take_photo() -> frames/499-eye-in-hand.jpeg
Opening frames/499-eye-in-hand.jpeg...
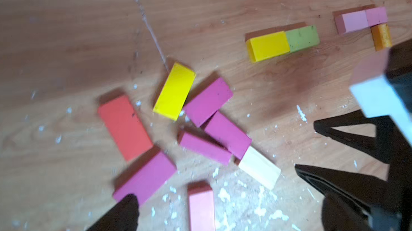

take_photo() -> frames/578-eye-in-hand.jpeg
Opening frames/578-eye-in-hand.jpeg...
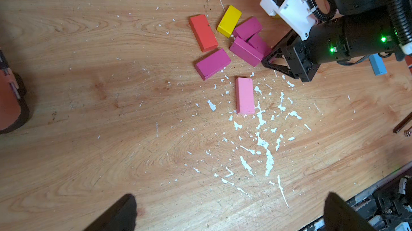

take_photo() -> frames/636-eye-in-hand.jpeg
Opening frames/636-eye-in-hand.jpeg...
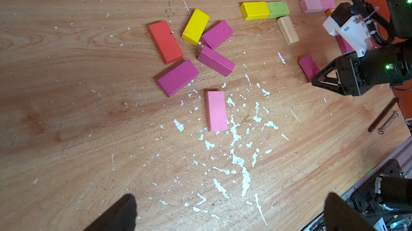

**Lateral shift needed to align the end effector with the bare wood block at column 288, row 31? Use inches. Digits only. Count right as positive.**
5.1

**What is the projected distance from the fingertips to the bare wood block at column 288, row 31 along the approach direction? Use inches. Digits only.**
14.7

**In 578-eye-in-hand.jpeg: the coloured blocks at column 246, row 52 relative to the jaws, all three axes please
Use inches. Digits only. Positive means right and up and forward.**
[1.2, 0.0, 11.0]

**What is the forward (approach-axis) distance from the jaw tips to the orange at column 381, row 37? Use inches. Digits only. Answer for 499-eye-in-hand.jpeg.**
11.7

